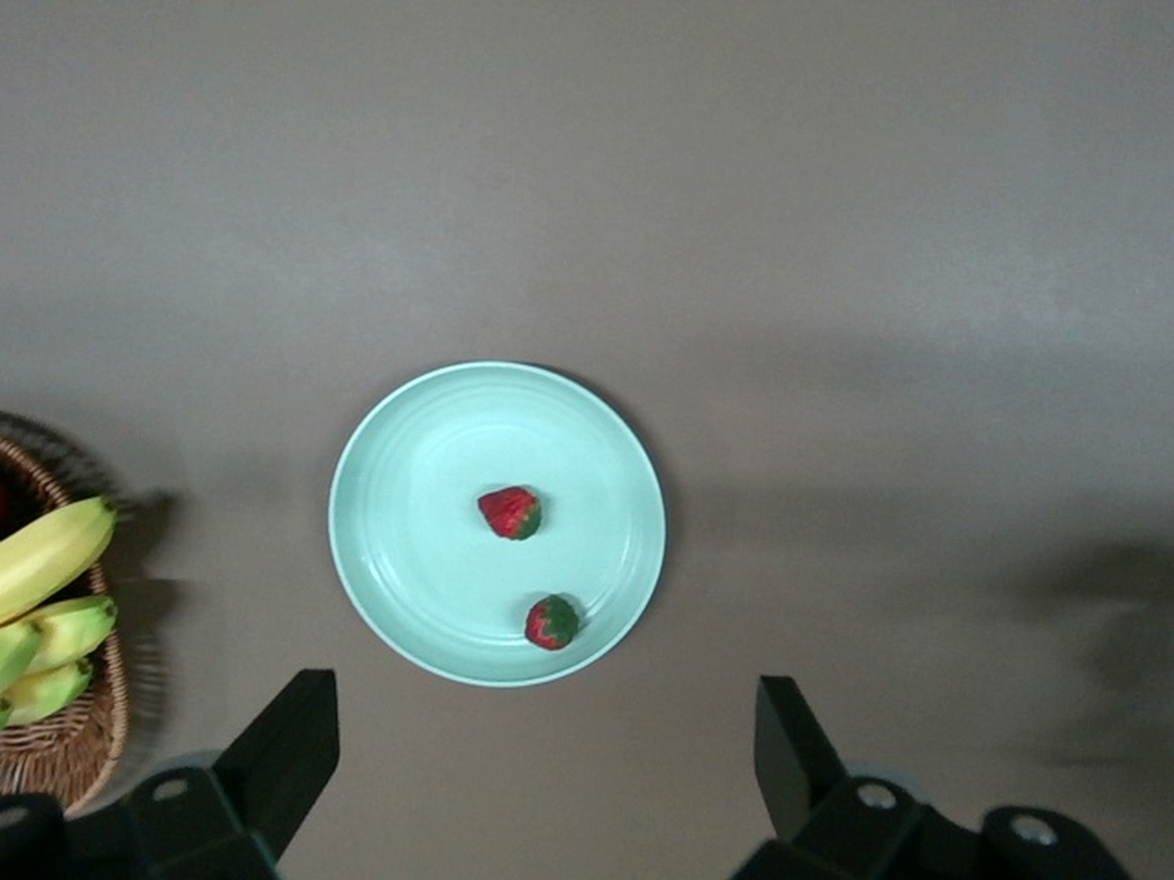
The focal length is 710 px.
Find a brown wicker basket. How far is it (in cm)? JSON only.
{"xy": [63, 756], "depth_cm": 47.5}
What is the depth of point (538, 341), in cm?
42.1
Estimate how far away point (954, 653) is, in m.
0.446
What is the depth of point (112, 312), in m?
0.428
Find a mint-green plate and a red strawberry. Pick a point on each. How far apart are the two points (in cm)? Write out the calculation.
Mint-green plate: pixel (446, 591), depth ~ 44.8 cm
Red strawberry: pixel (510, 512), depth ~ 40.8 cm
Difference in the image plane ~ 7.0 cm
Depth difference = 44.8 - 40.8 = 4.0 cm
Total distance = sqrt(difference in the image plane**2 + depth difference**2) = sqrt(7.0**2 + 4.0**2) = 8.1 cm
